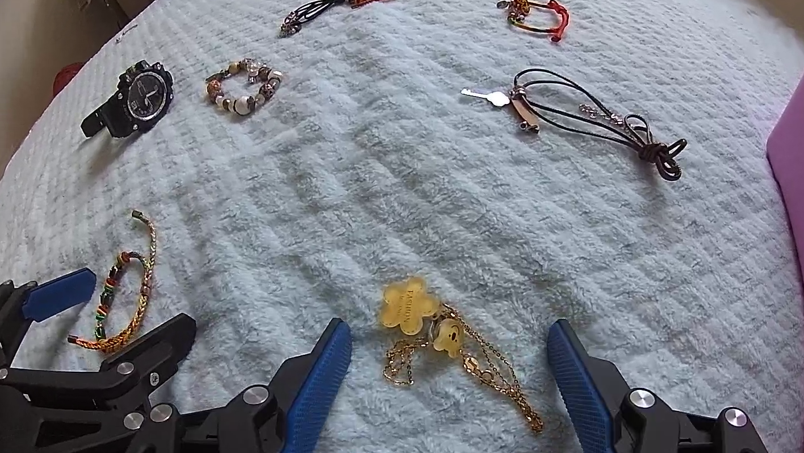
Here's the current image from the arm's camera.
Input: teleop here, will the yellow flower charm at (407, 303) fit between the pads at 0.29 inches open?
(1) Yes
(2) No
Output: 2
